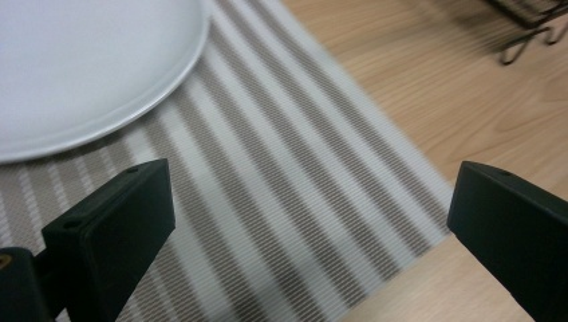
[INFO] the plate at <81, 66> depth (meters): 0.18
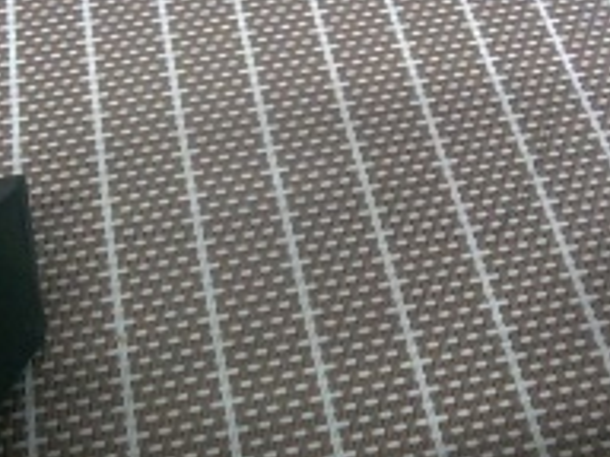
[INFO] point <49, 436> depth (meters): 0.09
